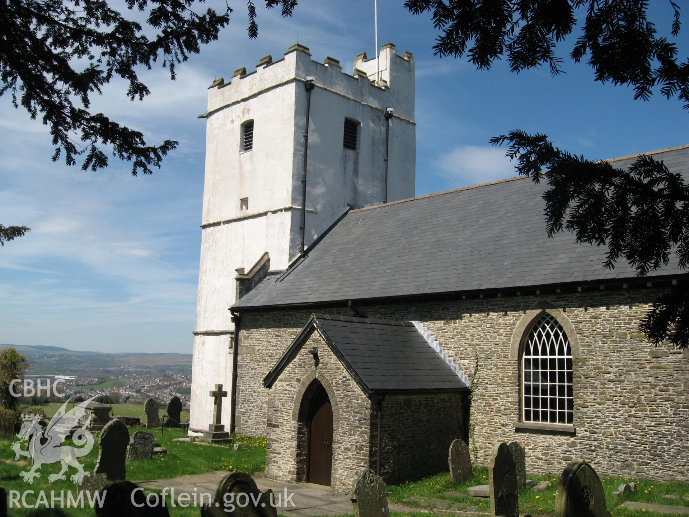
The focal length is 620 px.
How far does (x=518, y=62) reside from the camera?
5.45 m

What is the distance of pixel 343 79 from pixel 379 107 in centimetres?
223

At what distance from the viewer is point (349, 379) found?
14250mm

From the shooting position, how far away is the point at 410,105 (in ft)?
95.2

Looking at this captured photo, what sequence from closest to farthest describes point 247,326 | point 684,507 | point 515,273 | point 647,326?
point 647,326
point 684,507
point 515,273
point 247,326

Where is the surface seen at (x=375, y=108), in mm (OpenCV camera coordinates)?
(1377, -6629, 27531)

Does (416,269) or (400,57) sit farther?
(400,57)

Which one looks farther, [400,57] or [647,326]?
[400,57]

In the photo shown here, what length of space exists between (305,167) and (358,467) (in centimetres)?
1392

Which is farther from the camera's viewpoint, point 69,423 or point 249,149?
point 249,149

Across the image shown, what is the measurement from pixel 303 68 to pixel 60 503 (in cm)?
1906

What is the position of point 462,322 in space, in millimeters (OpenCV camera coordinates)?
(3167, 1706, 16625)

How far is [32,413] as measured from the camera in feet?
58.7

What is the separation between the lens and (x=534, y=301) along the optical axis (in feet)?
50.2

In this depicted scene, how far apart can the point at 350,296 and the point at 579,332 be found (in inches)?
276

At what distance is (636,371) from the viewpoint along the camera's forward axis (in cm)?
1360

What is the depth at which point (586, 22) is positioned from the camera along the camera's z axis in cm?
508

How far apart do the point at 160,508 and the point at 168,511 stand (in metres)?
0.29

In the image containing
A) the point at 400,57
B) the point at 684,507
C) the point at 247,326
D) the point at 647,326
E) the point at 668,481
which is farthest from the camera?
the point at 400,57

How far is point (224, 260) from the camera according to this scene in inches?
1036

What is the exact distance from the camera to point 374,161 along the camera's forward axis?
2733 cm

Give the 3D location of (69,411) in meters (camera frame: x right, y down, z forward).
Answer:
(-7.86, 4.37, 17.72)

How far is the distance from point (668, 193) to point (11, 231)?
10.9m
